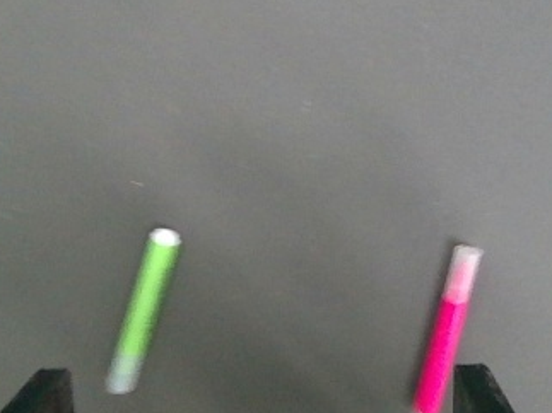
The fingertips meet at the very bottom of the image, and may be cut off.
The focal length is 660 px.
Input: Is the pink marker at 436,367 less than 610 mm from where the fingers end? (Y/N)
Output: Y
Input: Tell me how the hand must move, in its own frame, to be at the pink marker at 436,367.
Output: right 96 mm, then down 100 mm, then forward 270 mm
